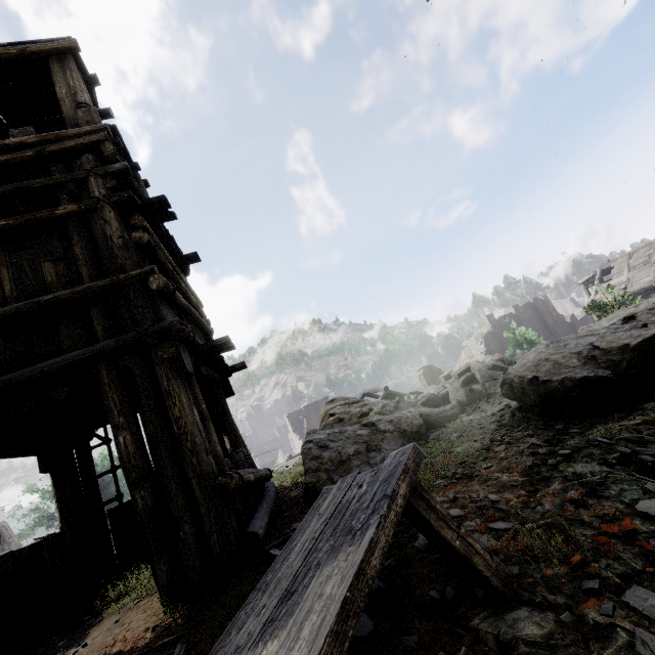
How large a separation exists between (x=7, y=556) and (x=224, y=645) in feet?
16.6

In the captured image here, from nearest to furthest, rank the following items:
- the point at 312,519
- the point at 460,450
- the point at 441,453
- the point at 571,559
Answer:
the point at 571,559 → the point at 312,519 → the point at 460,450 → the point at 441,453

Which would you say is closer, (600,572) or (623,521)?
(600,572)

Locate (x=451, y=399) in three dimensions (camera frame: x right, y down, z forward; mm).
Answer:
(2903, 1684, 7645)

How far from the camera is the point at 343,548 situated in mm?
1590

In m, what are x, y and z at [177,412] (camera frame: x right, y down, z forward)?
(-1.79, 1.02, 3.91)

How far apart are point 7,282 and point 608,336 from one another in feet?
25.7

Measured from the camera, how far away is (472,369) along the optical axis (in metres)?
8.38

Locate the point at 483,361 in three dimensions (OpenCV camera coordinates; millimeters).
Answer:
(4572, 1004, 9594)

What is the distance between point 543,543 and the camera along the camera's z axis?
6.19 feet

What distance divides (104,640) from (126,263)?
4.22m

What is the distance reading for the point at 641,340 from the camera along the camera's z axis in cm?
373

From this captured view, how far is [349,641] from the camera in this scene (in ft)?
3.98

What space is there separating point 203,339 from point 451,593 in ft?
21.5

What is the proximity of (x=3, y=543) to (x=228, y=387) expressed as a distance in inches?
891

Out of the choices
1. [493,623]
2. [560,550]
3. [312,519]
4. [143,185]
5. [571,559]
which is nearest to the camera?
[493,623]

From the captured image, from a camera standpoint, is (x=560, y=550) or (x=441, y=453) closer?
(x=560, y=550)

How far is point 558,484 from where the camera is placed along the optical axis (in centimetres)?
261

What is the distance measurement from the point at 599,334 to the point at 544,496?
3.12 metres

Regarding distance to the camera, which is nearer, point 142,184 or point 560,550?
point 560,550

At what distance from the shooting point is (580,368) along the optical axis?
3.88m

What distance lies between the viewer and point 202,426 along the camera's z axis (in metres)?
4.23

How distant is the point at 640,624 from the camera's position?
138 centimetres
